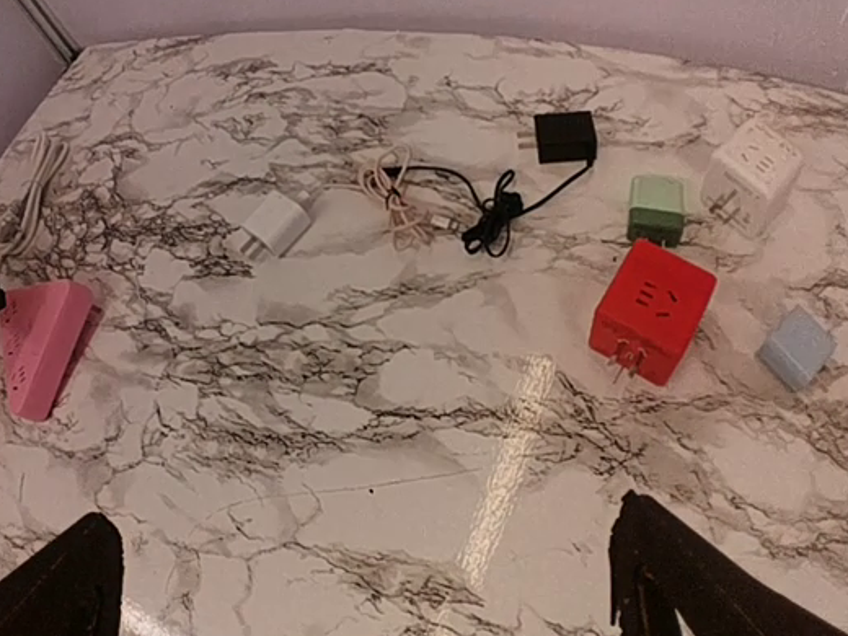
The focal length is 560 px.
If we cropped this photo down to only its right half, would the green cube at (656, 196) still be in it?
yes
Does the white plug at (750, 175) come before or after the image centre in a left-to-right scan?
after
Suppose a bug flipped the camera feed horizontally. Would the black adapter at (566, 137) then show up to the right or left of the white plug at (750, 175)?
right
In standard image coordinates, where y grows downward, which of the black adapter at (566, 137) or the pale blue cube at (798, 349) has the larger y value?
the pale blue cube
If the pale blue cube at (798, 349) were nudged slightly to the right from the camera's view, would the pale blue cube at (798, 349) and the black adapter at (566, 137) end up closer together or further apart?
further apart
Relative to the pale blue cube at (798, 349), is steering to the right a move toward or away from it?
toward
